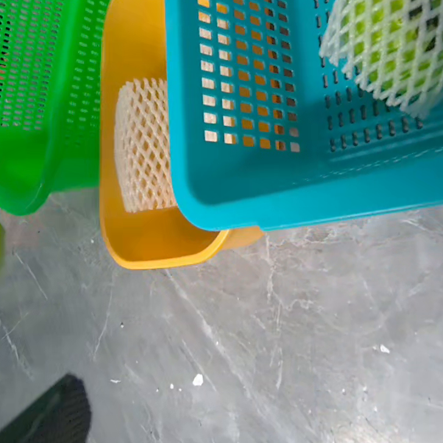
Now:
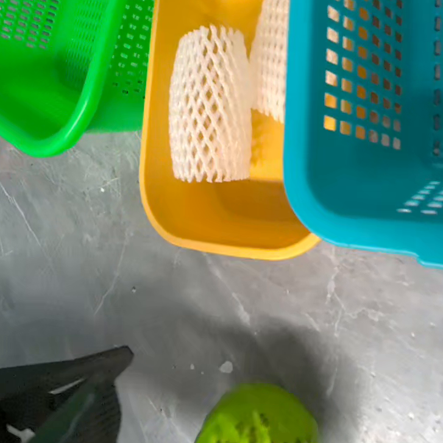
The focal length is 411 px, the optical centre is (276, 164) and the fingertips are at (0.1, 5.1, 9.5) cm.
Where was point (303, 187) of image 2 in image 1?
[185, 187]
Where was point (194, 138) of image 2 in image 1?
[140, 173]
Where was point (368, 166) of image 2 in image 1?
[255, 166]
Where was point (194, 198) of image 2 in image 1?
[148, 227]
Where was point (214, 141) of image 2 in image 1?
[151, 172]
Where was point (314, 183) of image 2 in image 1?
[193, 183]
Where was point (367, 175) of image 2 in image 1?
[251, 172]
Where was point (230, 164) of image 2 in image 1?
[167, 191]
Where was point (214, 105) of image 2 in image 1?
[153, 142]
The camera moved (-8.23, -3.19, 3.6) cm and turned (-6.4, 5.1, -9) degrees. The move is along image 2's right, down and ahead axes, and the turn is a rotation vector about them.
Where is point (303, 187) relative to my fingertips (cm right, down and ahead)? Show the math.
In image 1: (185, 187)
Lens distortion: small
Without the rotation = (185, 187) rotated by (6.4, -5.1, 9) degrees = (147, 123)
Disparity in x = 147 − 303 = -156 px
Pixels from centre = 147 − 276 = -129 px
Depth = (focal length × move right − pixels from centre × move ahead) / disparity = (411 × (-8.23) − (-129) × 3.6) / (-156) = (-3382.53 − (-464.4)) / (-156) = -2918.13 / (-156) = 18.7 cm
Right of the camera = (x − centre x) × depth / focal length = (303 − 276) × 18.7 / 411 = 1.2 cm
Down from the camera = (y − centre y) × depth / focal length = (187 − 164) × 18.7 / 411 = 1.0 cm
From the fingertips = (right, down, depth) − fingertips = (1.2, 1.0, 18.7) − (0.1, 5.1, 9.5) = (1.1, -4.1, 9.2) cm
Would closing now pinch that exact spot? no
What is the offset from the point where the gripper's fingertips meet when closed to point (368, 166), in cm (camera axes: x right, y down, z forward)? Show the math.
In image 1: (255, 166)
Lens distortion: small
Without the rotation = (255, 166) rotated by (6.4, -5.1, 9) degrees = (222, 114)
Disparity in x = 222 − 368 = -146 px
Pixels from centre = 222 − 276 = -54 px
Depth = (focal length × move right − pixels from centre × move ahead) / disparity = (411 × (-8.23) − (-54) × 3.6) / (-146) = (-3382.53 − (-194.4)) / (-146) = -3188.13 / (-146) = 21.8 cm
Right of the camera = (x − centre x) × depth / focal length = (368 − 276) × 21.8 / 411 = 4.9 cm
Down from the camera = (y − centre y) × depth / focal length = (166 − 164) × 21.8 / 411 = 0.1 cm
From the fingertips = (right, down, depth) − fingertips = (4.9, 0.1, 21.8) − (0.1, 5.1, 9.5) = (4.8, -5.0, 12.3) cm
Would closing now pinch that exact spot? no
